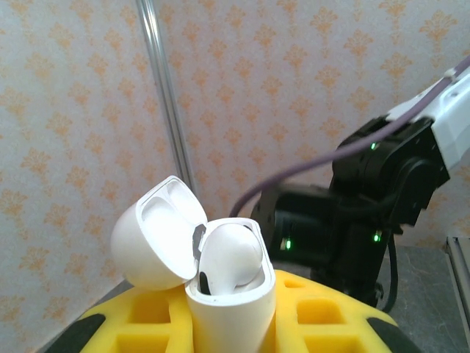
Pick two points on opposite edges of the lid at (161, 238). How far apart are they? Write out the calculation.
Actual span ≈ 2.0 cm
Endpoints: (136, 204), (191, 278)
Span in the image = √((191 - 136)² + (278 - 204)²) = 92 px
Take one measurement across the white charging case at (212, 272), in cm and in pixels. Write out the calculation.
Actual span ≈ 4.0 cm
Endpoints: (140, 198), (267, 329)
Span in the image = √((267 - 140)² + (329 - 198)²) = 182 px
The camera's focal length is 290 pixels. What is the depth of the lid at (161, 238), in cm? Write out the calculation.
Depth = focal length · actual span / span in the image = 290 · 2.0 / 92 = 6.3 cm
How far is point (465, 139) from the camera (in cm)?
24.0
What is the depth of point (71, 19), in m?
0.65
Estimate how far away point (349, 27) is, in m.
0.63
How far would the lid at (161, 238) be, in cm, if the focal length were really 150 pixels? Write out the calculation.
Depth = focal length · actual span / span in the image = 150 · 2.0 / 92 = 3.3 cm
